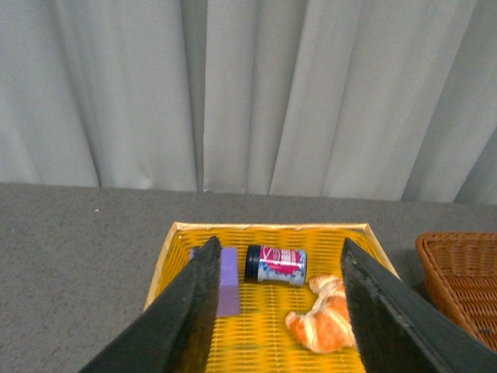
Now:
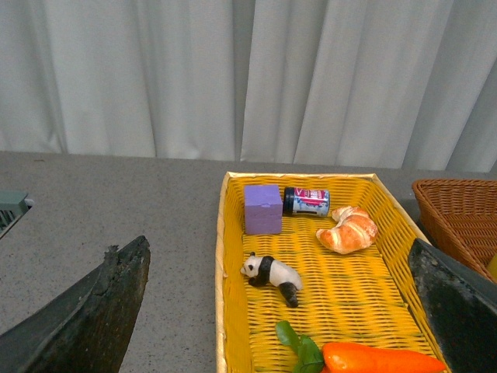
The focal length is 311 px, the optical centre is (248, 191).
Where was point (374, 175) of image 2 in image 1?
[367, 225]
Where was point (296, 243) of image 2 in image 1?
[259, 330]
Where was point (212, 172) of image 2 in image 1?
[165, 209]
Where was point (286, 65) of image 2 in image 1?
[256, 77]
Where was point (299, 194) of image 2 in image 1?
[266, 257]
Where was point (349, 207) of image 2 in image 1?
[332, 280]
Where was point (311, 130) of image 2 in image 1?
[290, 158]
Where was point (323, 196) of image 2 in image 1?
[298, 261]
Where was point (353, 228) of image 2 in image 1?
[335, 320]
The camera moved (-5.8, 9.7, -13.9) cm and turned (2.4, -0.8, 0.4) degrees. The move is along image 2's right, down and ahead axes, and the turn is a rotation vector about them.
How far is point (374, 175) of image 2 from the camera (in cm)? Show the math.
Match in image 1: (367, 225)
Lens distortion: small
Corrected for the turn = (367, 225) rotated by (-2.4, 0.8, -0.4) degrees = (373, 238)
Parallax in y = 238 - 175 = 63 px
Pixels from centre = 238 - 191 = 47 px
Depth = (focal length * move down - pixels from centre * move ahead) / parallax = (311 * 9.7 - 47 * (-13.9)) / 63 = (3016.7 - (-653.3)) / 63 = 3670 / 63 = 58.3 cm
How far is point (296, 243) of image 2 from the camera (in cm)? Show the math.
Match in image 1: (259, 330)
Lens distortion: small
Corrected for the turn = (259, 330) rotated by (-2.4, 0.8, -0.4) degrees = (265, 346)
Parallax in y = 346 - 243 = 103 px
Pixels from centre = 346 - 191 = 155 px
Depth = (focal length * move down - pixels from centre * move ahead) / parallax = (311 * 9.7 - 155 * (-13.9)) / 103 = (3016.7 - (-2154.5)) / 103 = 5171.2 / 103 = 50.2 cm
